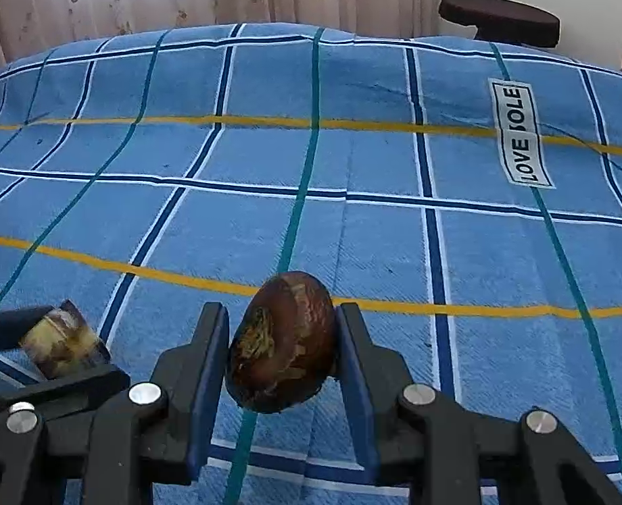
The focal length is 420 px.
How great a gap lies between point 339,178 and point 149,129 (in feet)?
0.557

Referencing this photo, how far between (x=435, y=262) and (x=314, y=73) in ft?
0.601

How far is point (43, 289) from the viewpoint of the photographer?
0.628 feet

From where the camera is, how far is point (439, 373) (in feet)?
0.515

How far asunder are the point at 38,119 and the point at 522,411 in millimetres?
459

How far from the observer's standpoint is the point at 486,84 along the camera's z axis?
0.899 ft

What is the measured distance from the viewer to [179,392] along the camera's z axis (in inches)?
3.20

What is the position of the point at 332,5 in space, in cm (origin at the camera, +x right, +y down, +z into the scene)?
(10.7, -100.3, 148.3)

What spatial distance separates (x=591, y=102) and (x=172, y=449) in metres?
0.350

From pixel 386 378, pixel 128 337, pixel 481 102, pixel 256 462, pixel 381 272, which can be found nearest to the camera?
pixel 386 378

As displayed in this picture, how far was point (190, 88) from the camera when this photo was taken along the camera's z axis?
321mm

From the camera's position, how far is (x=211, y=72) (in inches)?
12.54

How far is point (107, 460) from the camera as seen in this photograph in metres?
0.059

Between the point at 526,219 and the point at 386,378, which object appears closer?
the point at 386,378

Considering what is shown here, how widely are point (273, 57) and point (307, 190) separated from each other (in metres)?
0.136

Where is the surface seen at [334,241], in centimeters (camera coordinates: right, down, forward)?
(1.2, -0.6, 21.6)

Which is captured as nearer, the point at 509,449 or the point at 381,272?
the point at 509,449

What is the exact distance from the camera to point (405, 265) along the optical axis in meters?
0.201

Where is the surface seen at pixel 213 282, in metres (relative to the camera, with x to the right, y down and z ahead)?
(-0.047, 0.015, 0.198)

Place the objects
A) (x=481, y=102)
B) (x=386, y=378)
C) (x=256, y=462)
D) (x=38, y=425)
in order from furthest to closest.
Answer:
(x=481, y=102) > (x=256, y=462) > (x=386, y=378) > (x=38, y=425)

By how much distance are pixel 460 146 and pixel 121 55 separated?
0.320m

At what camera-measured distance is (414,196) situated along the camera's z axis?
0.792 ft

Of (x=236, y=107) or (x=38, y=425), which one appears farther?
(x=236, y=107)
